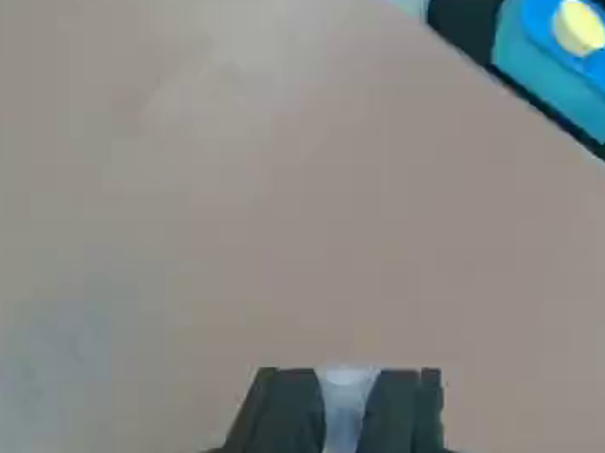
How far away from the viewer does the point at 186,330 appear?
1.504 feet

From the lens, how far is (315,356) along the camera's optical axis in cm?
48.5

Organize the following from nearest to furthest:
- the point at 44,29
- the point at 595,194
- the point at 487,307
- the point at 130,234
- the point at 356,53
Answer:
the point at 130,234 < the point at 44,29 < the point at 487,307 < the point at 356,53 < the point at 595,194

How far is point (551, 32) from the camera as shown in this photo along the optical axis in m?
1.18

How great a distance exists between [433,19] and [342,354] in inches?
37.86

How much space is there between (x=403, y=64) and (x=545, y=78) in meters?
0.65

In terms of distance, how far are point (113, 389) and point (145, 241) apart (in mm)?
104

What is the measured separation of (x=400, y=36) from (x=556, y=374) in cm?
37.7

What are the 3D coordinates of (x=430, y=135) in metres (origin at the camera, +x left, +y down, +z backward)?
(-0.127, -0.090, -0.633)

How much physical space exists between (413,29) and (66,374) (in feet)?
1.60

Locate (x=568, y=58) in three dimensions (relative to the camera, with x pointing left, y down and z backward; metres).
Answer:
(-0.501, -0.318, -1.166)

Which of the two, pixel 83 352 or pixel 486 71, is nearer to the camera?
pixel 83 352

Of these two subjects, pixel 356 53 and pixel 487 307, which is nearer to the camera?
pixel 487 307

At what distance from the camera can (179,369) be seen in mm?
446

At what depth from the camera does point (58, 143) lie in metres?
0.48

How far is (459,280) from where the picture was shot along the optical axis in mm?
567

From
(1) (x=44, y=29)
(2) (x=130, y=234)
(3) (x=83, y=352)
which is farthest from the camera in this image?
(1) (x=44, y=29)

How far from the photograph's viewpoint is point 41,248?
1.469 ft

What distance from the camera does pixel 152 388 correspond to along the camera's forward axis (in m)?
0.43

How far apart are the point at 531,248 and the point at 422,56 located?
0.23 meters

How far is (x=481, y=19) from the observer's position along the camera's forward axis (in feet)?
4.22

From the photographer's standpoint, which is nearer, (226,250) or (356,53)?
(226,250)

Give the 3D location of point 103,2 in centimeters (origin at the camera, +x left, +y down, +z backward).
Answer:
(16.2, -18.5, -55.3)
